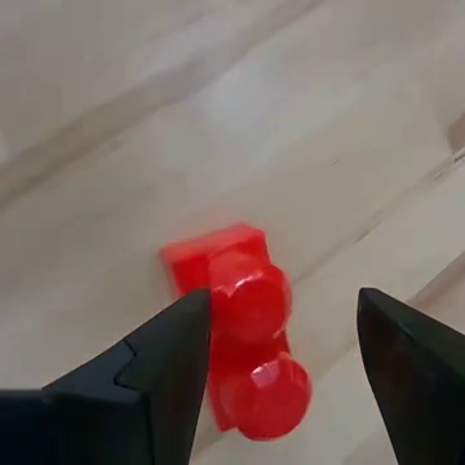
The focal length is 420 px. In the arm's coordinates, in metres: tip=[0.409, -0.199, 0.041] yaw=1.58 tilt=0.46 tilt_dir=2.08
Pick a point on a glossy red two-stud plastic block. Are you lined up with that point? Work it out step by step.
Glossy red two-stud plastic block: at (244, 328)
Spot straight below the gripper: (275, 300)
Offset right in the picture ≈ -0.009 m
Offset up in the picture ≈ -0.007 m
Picture right, in the arm's axes = (cos(yaw), sin(yaw)) = (cos(1.58), sin(1.58)) = (-0.009, 1.000)
Picture up, in the arm's axes = (-sin(yaw), cos(yaw)) = (-1.000, -0.009)
Move = offset right × picture right + offset up × picture up = -0.009 × (-0.009, 1.000) + (-0.007) × (-1.000, -0.009) = (0.007, -0.009) m
Target = tip + move = (0.409, -0.199) + (0.007, -0.009) = (0.416, -0.208) m
Distance to move = √(0.007² + (-0.009)²) = 0.011 m
Lined up (within 0.02 m)? 0.011 < 0.02, so yes
